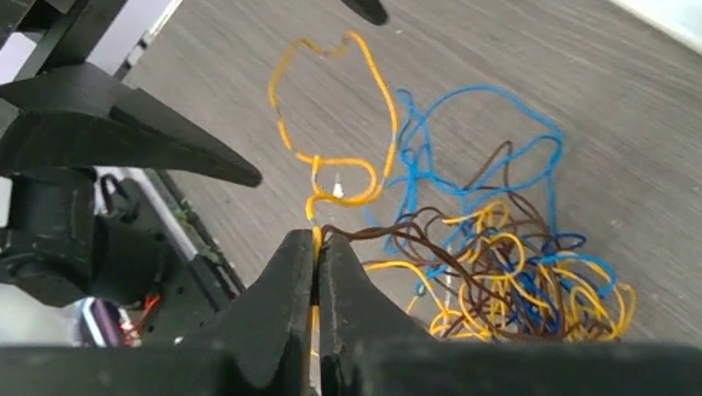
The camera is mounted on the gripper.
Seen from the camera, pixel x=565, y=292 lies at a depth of 13.2 inches.
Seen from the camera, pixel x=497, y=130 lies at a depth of 15.2 inches.
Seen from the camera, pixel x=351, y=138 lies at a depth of 17.6 inches.
